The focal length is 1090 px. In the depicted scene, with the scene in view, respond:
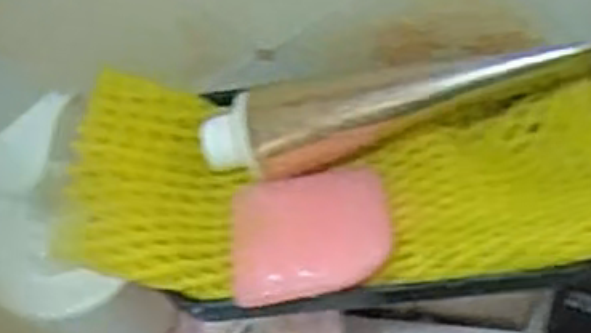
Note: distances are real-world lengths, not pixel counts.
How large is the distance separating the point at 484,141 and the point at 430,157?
2.5 centimetres

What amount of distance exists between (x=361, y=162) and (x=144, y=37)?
0.108 metres

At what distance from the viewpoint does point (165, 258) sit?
0.404 m

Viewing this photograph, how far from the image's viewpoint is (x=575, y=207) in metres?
0.388

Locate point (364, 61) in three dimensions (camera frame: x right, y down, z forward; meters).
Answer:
(0.029, -0.043, 0.450)

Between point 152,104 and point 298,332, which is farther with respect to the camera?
point 298,332

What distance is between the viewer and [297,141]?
0.407 m

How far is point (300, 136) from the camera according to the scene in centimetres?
40.6

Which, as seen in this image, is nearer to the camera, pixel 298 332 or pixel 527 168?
pixel 527 168

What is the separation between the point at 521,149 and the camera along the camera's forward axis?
41.8cm

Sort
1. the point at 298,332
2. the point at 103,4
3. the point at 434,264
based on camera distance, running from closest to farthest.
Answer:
the point at 434,264 < the point at 103,4 < the point at 298,332

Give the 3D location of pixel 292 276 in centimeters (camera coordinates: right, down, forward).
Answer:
(-0.1, 4.0, 39.9)

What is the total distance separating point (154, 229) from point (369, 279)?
8.3 cm

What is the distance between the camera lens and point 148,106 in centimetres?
43.3

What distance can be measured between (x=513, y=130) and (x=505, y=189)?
31 millimetres

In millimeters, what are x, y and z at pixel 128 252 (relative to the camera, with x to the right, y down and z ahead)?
(-61, 31, 400)

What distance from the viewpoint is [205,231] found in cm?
42.1

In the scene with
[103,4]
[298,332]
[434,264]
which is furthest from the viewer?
[298,332]

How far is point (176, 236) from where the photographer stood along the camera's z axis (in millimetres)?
413

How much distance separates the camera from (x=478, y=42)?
429 millimetres

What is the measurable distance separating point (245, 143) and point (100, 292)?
91 millimetres

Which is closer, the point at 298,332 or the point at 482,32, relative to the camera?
the point at 482,32
